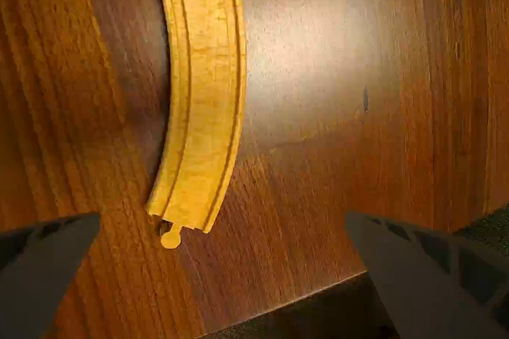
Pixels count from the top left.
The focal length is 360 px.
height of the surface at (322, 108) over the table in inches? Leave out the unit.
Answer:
0.0
